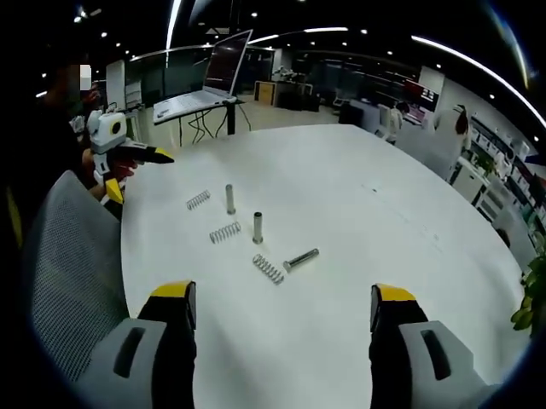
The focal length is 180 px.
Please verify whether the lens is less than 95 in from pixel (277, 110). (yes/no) No.
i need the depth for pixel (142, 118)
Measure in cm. Approximately 150.1 cm.
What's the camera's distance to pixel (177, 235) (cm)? Approximately 27.4 cm.
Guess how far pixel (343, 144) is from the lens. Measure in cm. Approximately 67.9 cm.
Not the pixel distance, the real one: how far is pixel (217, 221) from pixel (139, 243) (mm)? Approximately 158 mm.
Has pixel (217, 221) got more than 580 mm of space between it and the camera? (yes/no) No.
